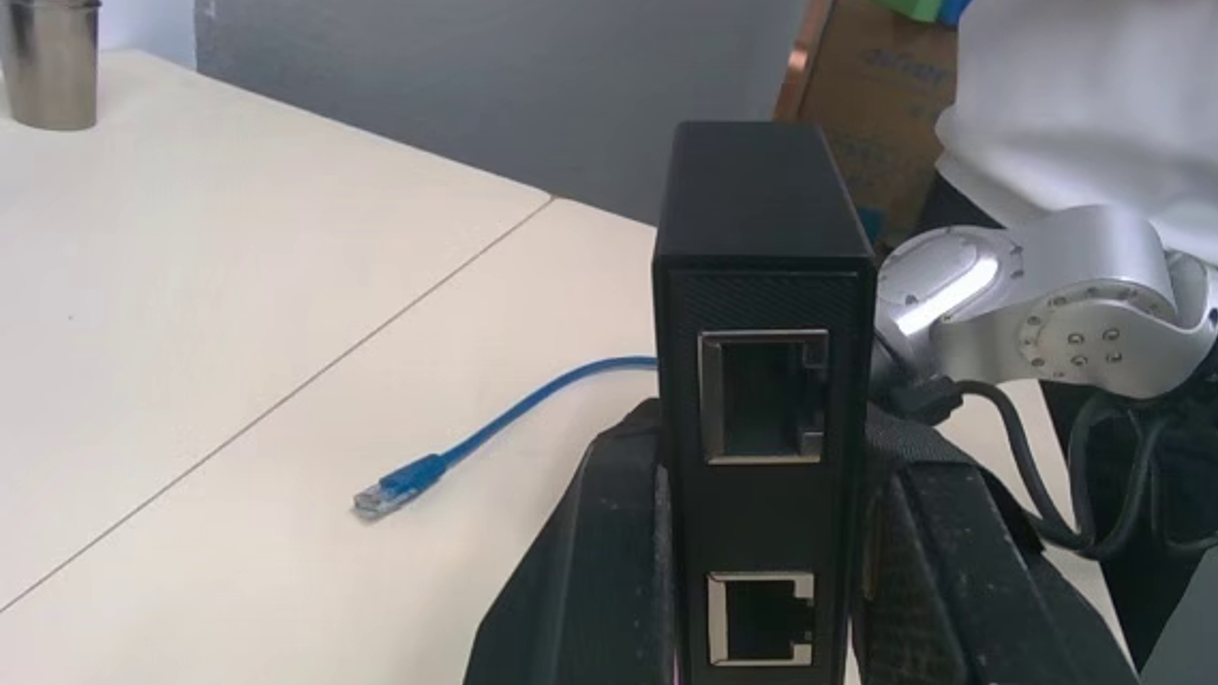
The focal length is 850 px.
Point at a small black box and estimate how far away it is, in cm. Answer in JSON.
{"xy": [763, 266], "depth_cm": 7.4}
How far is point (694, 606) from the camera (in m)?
0.087
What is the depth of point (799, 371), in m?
0.077
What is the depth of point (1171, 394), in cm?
32.1
